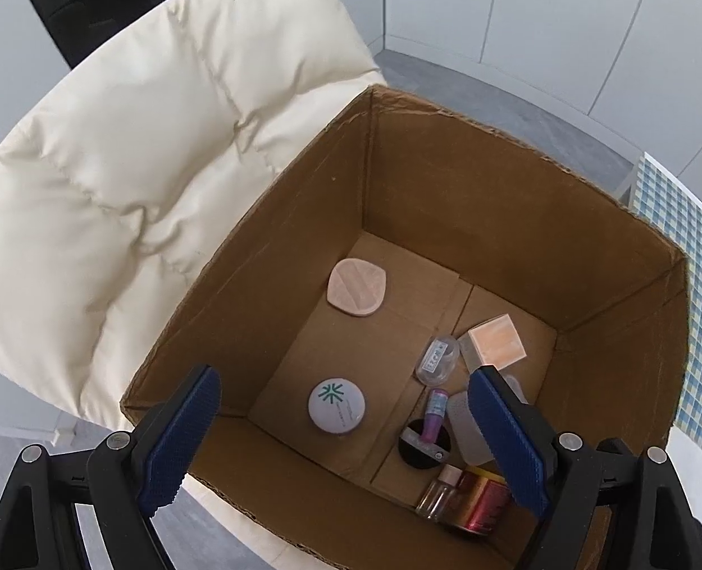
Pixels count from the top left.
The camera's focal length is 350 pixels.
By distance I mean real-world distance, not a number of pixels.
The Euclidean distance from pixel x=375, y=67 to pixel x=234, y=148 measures 0.190 meters.
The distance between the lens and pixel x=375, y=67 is 0.348 meters.
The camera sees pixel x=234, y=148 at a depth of 0.329 meters.
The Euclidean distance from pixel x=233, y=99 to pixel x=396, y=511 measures 0.427 meters.
